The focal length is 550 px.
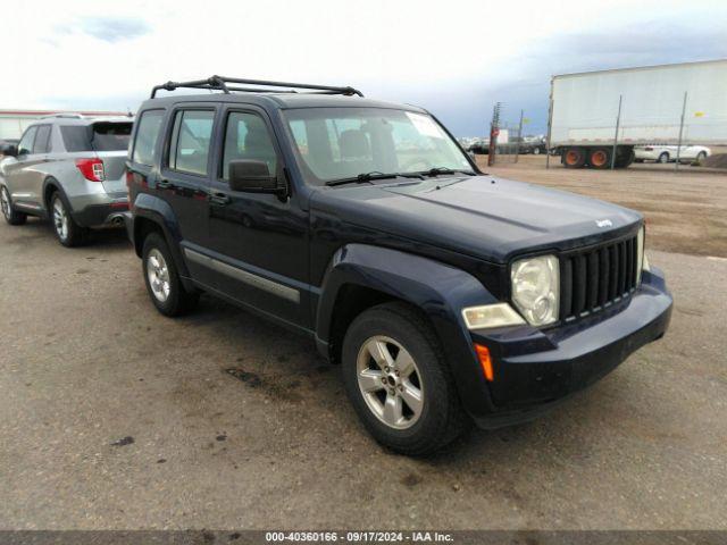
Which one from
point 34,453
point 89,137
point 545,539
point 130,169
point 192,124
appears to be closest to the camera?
point 545,539

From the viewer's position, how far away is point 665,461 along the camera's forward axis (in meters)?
2.81

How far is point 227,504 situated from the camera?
8.27 ft

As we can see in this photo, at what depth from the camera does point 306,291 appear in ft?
10.8

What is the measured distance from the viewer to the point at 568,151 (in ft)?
86.6

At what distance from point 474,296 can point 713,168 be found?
1120 inches

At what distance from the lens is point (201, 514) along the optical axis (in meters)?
2.46

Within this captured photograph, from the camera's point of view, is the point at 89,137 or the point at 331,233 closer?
the point at 331,233

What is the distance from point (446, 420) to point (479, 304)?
0.59 meters

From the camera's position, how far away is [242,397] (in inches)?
138

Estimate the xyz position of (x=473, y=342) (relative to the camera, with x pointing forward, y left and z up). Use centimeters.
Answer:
(237, -47, -30)

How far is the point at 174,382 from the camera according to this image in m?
3.74

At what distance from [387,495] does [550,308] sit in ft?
3.78

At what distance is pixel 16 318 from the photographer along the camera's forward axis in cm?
505

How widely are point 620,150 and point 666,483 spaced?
25.7 m

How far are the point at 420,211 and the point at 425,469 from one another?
1295 mm

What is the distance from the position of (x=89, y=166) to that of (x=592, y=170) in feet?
74.7

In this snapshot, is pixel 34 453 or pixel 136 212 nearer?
pixel 34 453

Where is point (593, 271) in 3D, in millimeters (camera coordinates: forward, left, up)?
(2734, -1139, 3)

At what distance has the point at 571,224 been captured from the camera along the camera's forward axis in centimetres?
275

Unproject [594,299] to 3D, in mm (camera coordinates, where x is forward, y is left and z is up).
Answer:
(2758, -1155, -133)

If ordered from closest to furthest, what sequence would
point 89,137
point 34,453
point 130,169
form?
point 34,453 → point 130,169 → point 89,137
